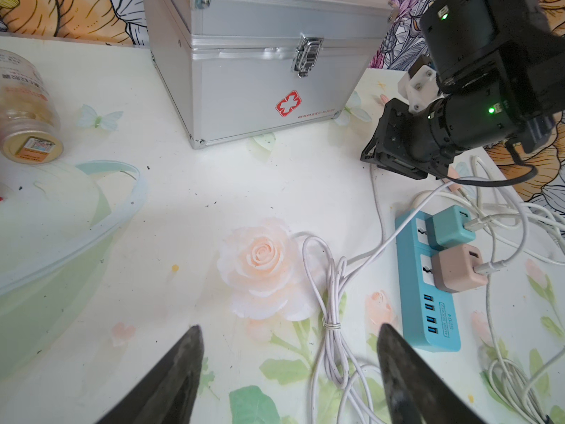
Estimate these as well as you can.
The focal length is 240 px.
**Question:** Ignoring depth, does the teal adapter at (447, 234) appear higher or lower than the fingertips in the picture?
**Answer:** The teal adapter at (447, 234) is higher in the picture.

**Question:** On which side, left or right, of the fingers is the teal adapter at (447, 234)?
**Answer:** To center on the teal adapter at (447, 234), the arm must translate right.

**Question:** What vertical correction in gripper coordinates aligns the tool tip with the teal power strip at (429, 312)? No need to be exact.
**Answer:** The TCP, moving up or down in the gripper's frame to center on the teal power strip at (429, 312), needs to go 13 centimeters down.

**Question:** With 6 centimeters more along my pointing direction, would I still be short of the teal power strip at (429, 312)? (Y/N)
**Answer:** Y.

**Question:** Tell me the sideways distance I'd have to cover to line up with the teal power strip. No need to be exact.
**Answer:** Measured sideways from the fingers, the position of the teal power strip is 15 centimeters right.

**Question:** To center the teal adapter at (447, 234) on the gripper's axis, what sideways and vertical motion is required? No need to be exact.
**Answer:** The sideways and vertical offset from the gripper's axis to the teal adapter at (447, 234) is 19 centimeters right and 7 centimeters down.

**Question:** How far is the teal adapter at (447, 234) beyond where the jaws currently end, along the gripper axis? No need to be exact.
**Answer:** The forward offset of the teal adapter at (447, 234) from the gripper's fingertips along the approach axis is 18 centimeters.

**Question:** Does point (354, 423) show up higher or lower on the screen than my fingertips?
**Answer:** In the picture, point (354, 423) appears lower than the fingertips.

